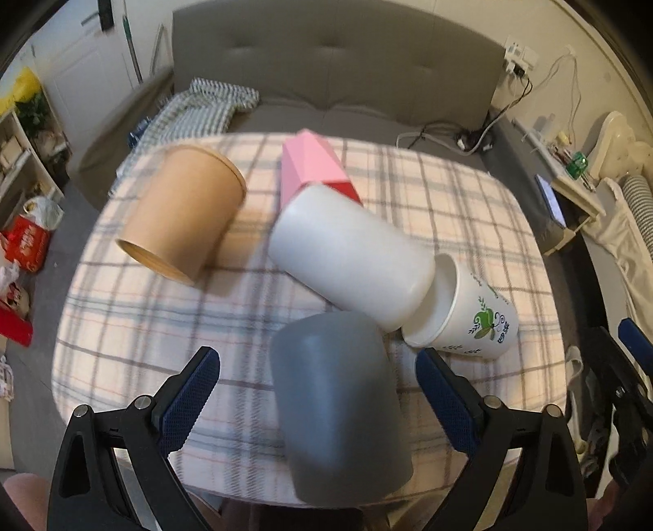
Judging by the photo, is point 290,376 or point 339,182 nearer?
point 290,376

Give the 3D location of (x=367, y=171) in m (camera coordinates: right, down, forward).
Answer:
(0.059, -0.127, 0.272)

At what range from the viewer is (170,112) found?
53.2 centimetres

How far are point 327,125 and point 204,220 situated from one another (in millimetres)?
650

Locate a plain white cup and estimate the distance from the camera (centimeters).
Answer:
(351, 257), 14.6 centimeters

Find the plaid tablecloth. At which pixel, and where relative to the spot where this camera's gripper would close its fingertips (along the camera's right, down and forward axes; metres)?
[154, 326], offset (-0.135, 0.004, 0.045)

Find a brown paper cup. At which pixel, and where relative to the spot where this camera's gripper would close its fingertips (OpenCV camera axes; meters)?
(184, 213), offset (-0.089, -0.080, 0.018)

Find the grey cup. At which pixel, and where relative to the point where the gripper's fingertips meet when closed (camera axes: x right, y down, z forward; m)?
(338,412), offset (0.010, 0.026, -0.026)

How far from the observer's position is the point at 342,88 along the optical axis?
641 mm

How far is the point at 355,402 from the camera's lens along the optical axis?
0.11m

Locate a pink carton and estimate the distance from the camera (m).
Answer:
[314,166], 0.183 m

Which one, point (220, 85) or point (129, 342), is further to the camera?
point (220, 85)

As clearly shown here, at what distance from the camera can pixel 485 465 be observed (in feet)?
0.13

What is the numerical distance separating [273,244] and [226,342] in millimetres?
82

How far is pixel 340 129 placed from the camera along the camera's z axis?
2.101 ft

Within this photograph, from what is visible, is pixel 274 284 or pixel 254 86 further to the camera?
pixel 254 86

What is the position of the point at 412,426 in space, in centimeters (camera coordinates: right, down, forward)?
(7.3, 11.2, 15.8)

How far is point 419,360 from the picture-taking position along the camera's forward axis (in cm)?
10.7

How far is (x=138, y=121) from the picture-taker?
0.56 m

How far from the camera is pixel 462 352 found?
0.15 m

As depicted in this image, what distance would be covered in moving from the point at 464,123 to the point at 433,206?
2.384 ft

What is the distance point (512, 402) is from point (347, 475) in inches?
7.53
